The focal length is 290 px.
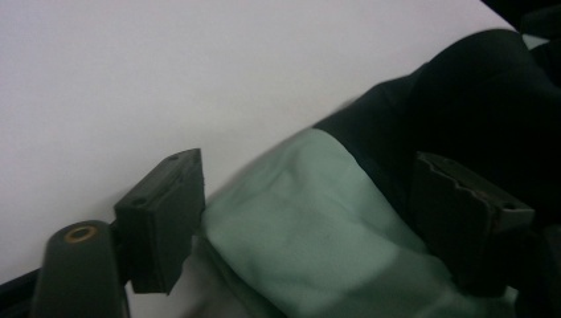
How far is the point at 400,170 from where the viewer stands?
162 mm

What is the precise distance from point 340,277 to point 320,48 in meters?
0.16

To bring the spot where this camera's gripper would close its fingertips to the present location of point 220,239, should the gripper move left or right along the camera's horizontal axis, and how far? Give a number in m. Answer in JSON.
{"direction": "left", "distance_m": 0.031}

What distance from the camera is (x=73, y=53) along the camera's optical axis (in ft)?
0.44

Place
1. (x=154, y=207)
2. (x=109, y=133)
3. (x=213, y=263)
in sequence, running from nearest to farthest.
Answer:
(x=154, y=207)
(x=213, y=263)
(x=109, y=133)

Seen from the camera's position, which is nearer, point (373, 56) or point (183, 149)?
point (183, 149)

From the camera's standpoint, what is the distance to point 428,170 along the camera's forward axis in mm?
88

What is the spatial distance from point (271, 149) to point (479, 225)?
0.305 feet

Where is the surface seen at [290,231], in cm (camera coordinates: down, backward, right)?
(2.6, -10.3, 0.4)

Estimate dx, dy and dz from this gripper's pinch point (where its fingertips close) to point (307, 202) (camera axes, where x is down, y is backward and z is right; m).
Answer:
(0.010, -0.002, 0.001)

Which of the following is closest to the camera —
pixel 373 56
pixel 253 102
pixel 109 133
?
pixel 109 133

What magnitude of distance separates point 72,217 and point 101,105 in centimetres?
5.1

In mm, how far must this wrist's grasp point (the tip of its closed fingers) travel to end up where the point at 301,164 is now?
18

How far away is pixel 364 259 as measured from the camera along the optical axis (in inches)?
4.03

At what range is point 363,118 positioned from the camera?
0.18 m

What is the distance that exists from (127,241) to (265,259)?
0.05 metres

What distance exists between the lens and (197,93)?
0.481 feet

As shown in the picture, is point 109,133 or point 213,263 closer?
point 213,263

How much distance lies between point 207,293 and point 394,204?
101 mm

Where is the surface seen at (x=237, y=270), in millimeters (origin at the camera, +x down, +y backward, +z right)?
(37, -95, -14)

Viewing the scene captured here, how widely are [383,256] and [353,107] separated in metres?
0.10

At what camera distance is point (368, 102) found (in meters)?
0.18

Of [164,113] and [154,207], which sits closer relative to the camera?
[154,207]

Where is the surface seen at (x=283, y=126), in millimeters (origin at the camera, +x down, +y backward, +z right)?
(-18, -156, 2)

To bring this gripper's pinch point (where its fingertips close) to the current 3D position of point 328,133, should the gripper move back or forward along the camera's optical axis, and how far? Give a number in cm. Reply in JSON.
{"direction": "forward", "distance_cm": 5.2}

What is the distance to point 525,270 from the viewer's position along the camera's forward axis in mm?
63

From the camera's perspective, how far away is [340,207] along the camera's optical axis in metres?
0.12
